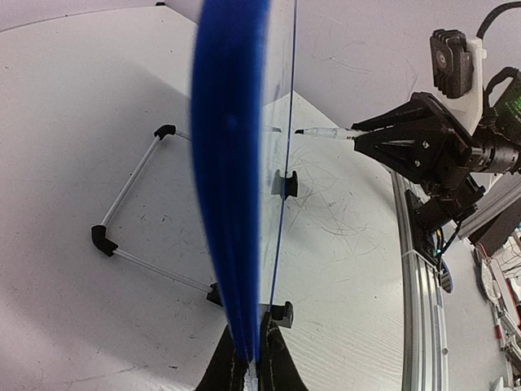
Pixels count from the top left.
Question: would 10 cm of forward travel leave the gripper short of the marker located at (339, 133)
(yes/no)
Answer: yes

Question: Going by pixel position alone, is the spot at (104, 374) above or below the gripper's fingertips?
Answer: below

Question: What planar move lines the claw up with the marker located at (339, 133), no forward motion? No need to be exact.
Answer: 7 cm to the right and 3 cm up

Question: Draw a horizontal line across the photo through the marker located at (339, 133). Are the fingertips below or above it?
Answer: below

